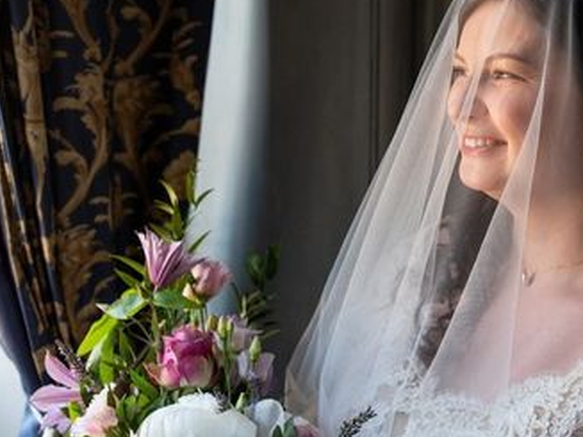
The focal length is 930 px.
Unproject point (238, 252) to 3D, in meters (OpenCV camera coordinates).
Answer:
(-0.10, 0.06, 1.70)

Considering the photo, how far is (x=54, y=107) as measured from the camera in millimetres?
1236

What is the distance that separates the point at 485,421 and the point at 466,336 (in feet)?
0.35

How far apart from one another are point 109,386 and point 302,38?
0.93 meters

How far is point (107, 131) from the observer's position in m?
1.30

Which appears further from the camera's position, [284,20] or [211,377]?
[284,20]

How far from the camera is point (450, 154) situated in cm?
113

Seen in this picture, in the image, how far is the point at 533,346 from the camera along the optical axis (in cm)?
109

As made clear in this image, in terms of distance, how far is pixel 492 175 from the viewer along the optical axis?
3.54ft

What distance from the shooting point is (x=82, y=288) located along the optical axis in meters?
1.29

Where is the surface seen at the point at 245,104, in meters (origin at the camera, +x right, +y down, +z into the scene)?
(-0.08, -0.20, 1.63)

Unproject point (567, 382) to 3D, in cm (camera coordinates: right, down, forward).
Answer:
(30, 18, 101)

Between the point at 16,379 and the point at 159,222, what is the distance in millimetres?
354

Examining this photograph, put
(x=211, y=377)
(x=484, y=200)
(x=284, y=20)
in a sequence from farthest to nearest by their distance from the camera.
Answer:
(x=284, y=20)
(x=484, y=200)
(x=211, y=377)

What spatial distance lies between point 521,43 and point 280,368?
3.10ft

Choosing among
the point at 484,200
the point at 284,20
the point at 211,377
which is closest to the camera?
the point at 211,377

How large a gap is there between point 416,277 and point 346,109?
27.3 inches

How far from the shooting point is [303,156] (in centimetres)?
176

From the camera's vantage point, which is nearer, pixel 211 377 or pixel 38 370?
pixel 211 377

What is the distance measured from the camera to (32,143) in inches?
47.1

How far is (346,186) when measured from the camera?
1.84 m

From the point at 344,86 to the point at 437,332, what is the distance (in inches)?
29.3

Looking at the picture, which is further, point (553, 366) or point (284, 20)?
point (284, 20)
